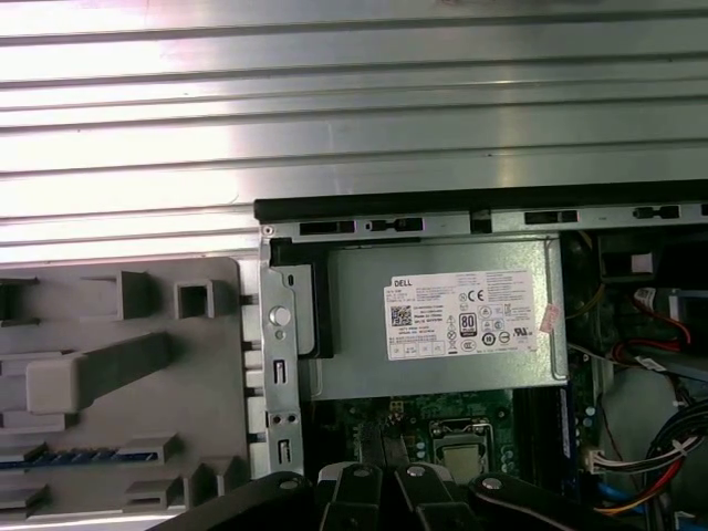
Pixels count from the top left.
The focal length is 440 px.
Please estimate how far the point at (534,48) lies from the boxy grey metal power supply located at (444,320). In m, please.
approx. 0.306 m
Give me the range from the camera to the point at (534,48). In m, please.
approx. 0.392 m
Given 0.4 m, is the boxy grey metal power supply located at (444,320) nearer the camera than that?
yes
Using depth, how far is the point at (324,194) from the point at (651,258)? In m, please.
approx. 0.246 m
Is the point at (651,258) nearer than 0.3 m to the camera or not?
yes
